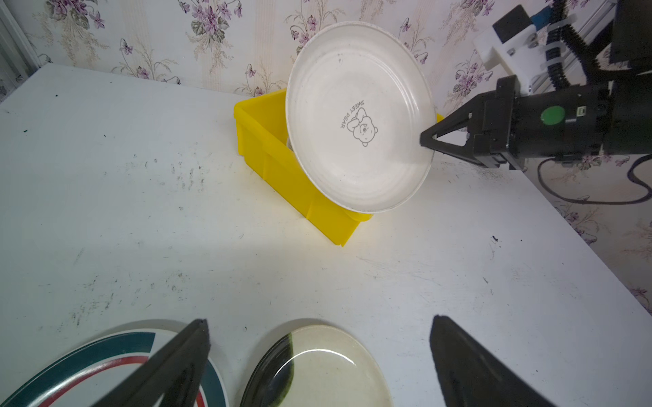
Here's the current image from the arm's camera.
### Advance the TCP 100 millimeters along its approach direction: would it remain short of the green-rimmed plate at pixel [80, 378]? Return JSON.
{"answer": false}

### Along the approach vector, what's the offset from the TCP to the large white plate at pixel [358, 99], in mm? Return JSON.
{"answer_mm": 239}

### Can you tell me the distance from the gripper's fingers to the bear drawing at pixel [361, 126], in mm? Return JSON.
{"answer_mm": 236}

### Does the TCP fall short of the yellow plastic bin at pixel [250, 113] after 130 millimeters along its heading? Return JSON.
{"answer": true}

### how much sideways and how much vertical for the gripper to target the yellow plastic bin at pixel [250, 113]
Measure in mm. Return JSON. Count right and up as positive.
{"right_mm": -103, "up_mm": 43}

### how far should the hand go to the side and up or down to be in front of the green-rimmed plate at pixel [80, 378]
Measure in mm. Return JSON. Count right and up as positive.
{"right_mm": -205, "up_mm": -127}

